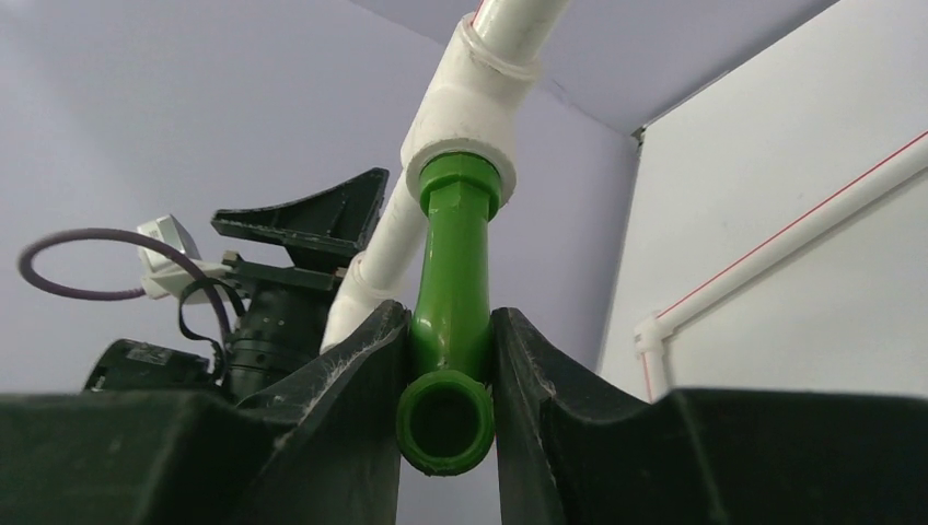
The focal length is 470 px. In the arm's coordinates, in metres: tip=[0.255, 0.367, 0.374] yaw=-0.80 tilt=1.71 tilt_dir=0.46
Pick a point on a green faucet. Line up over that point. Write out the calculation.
Green faucet: pixel (454, 246)
Spot straight below the gripper: right of the picture
Error right in the picture ≈ 0.025 m, after correcting for the viewing angle (in raw pixels, the point is left of the landing spot)
Error up in the picture ≈ -0.002 m
Picture right, in the arm's axes = (cos(yaw), sin(yaw)) = (cos(-0.80), sin(-0.80)) = (0.697, -0.717)
Picture up, in the arm's axes = (-sin(yaw), cos(yaw)) = (0.717, 0.697)
Move = error right × picture right + error up × picture up = 0.025 × (0.697, -0.717) + (-0.002) × (0.717, 0.697) = (0.016, -0.019) m
New position = tip + move = (0.255, 0.367) + (0.016, -0.019) = (0.271, 0.348) m
Distance to move = √(0.016² + (-0.019)²) = 0.025 m
Already lined up (within 0.02 m)? 0.025 ≥ 0.02, so no
